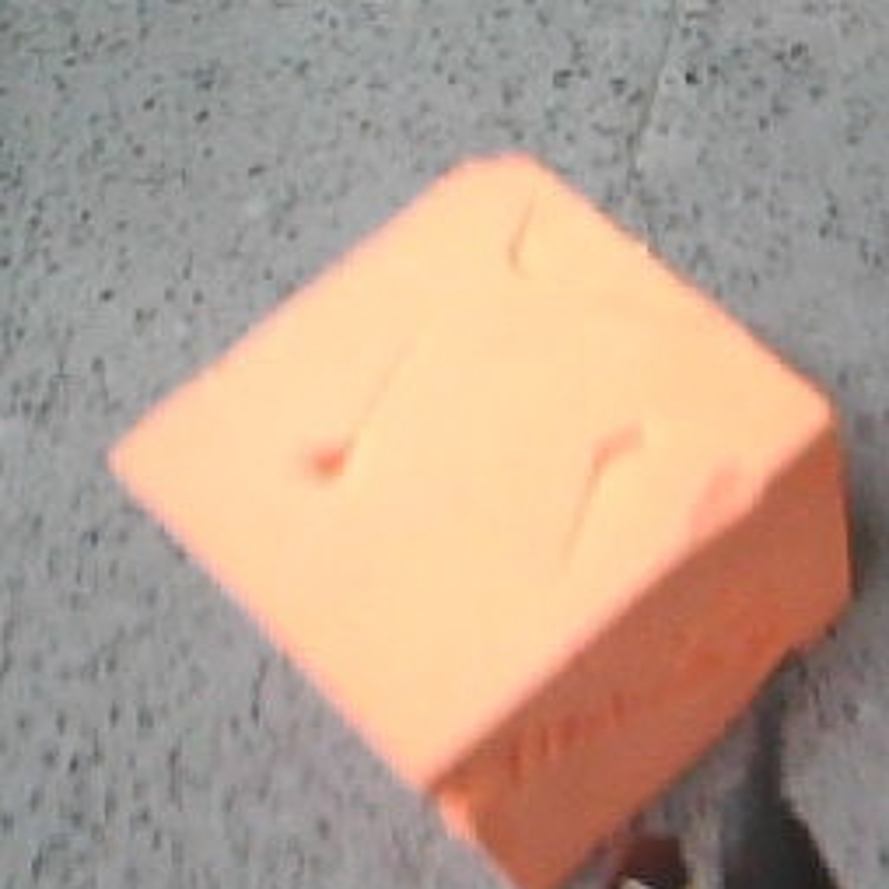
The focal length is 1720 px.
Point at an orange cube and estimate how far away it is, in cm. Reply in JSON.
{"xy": [505, 481], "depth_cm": 19.3}
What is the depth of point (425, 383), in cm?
20.0
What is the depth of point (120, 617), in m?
0.26
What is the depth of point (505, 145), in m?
0.29
